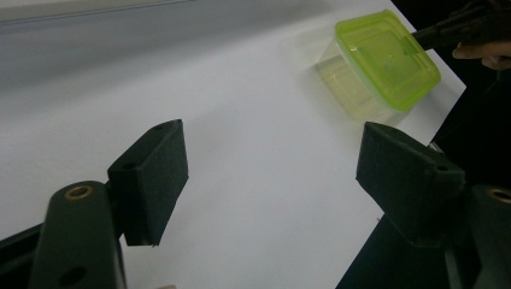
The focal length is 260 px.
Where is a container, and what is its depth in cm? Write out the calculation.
Position in the image: (376, 69)
Endpoints: (339, 23), (409, 110)
Size in pixels = √((409 − 339)² + (110 − 23)²) = 112 px
Actual size ≈ 10.8 cm
Depth = focal length × actual size ÷ size in pixels = 260 × 10.8 ÷ 112 = 25.1 cm
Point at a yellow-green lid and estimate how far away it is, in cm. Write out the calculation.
Position in the image: (394, 68)
Endpoints: (355, 18), (420, 99)
Size in pixels = √((420 − 355)² + (99 − 18)²) = 104 px
Actual size ≈ 10.8 cm
Depth = focal length × actual size ÷ size in pixels = 260 × 10.8 ÷ 104 = 27.0 cm
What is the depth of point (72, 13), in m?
0.183
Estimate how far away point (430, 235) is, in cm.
8.0
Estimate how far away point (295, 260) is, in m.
0.187
